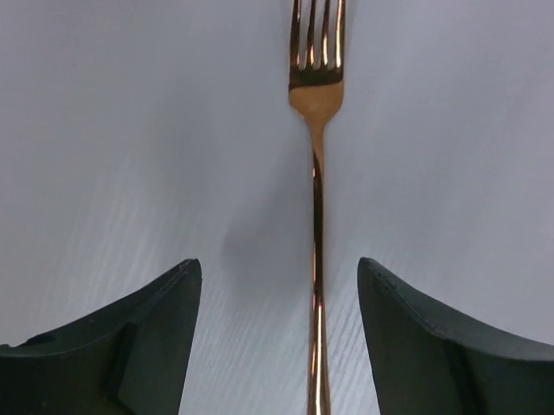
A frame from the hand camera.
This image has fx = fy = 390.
Can you estimate how far the surface at x=344, y=5 is from the surface at x=524, y=342? [cm] Return JSON.

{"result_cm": 14.1}

the depth at the copper fork near x=316, y=229? [cm] Return JSON.

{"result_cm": 16.8}

Along the viewing direction, how far away is the surface at x=228, y=243? [cm] Return JSON.

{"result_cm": 16.7}

Does the surface at x=524, y=342 or the surface at x=184, y=316 sit farther from the camera? Return JSON.

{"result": "surface at x=184, y=316"}

Find the distance between the surface at x=416, y=272 and the camera. [cm] Return JSON.

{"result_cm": 17.2}

